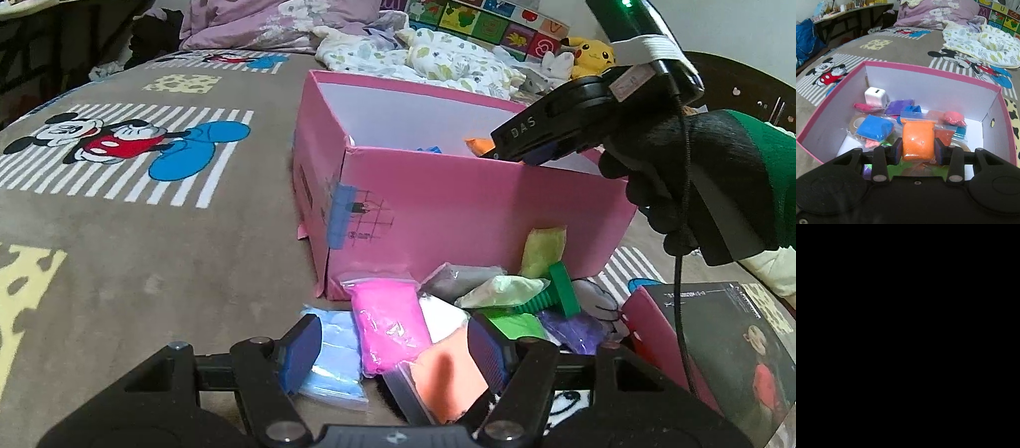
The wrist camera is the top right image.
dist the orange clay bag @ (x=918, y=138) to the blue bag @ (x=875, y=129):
8 cm
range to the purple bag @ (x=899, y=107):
26 cm
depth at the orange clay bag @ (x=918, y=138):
13 cm
